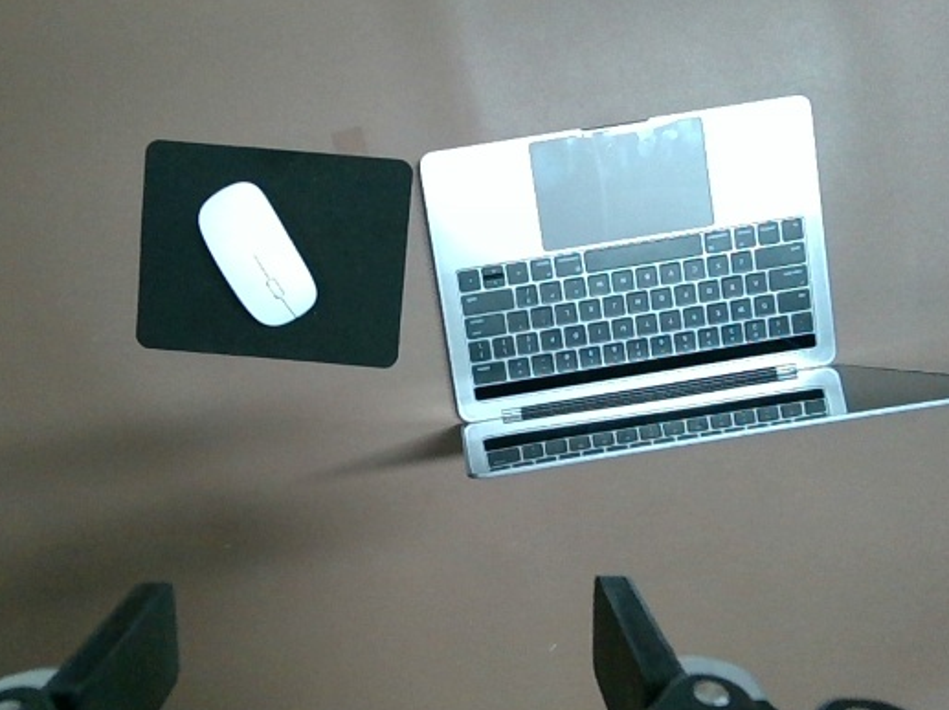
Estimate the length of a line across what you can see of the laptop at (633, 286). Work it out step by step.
Actual size: about 30.2 cm
Edges: (443, 316), (824, 258)
Apparent size = sqrt((824 - 443)^2 + (316 - 258)^2) = 385 px
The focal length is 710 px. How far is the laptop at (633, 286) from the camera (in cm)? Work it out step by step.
Distance from the camera = focal length * actual size / apparent size = 710 * 30.2 / 385 = 55.7 cm
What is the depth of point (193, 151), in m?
0.546
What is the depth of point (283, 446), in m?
0.568
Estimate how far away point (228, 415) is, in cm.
56.5
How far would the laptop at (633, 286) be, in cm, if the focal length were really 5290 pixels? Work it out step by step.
Distance from the camera = focal length * actual size / apparent size = 5290 * 30.2 / 385 = 415.0 cm
